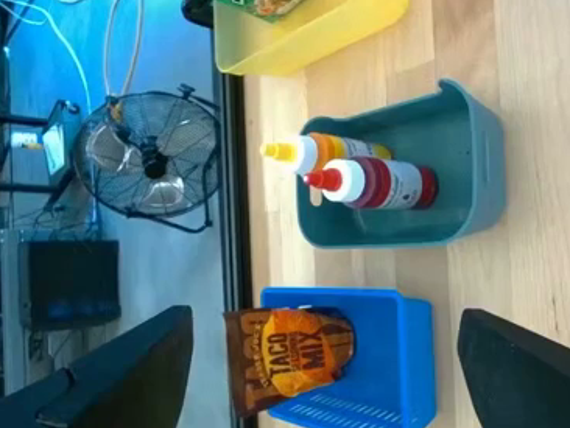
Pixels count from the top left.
Which side border of the image, right or left, has more space between it and the blue tray located at (374, 352)?
(A) right
(B) left
B
If the blue tray located at (374, 352) were pushed to the left in the image, would it end up nearer the photo's centre?
(A) yes
(B) no
A
